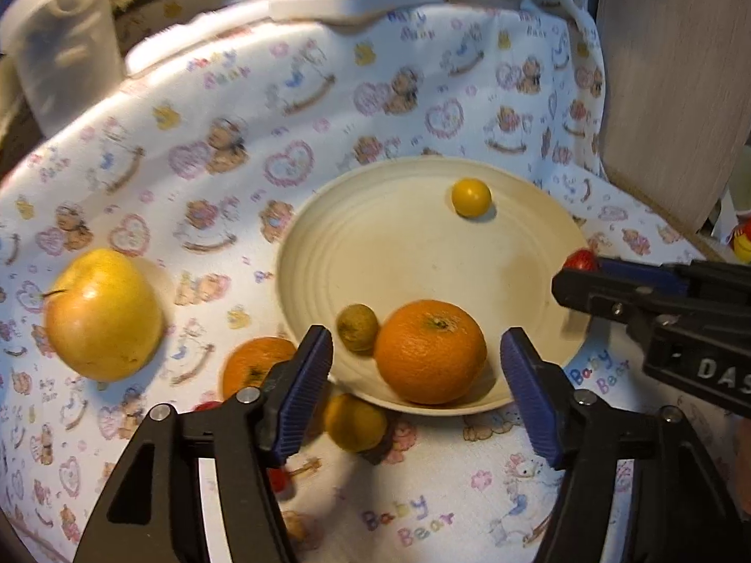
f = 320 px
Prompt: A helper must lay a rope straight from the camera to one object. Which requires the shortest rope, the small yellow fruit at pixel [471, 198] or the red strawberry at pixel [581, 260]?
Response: the red strawberry

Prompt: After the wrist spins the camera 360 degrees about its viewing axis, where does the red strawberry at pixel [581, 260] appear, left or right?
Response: right

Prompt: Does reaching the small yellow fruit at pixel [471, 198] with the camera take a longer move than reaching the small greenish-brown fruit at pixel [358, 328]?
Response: yes

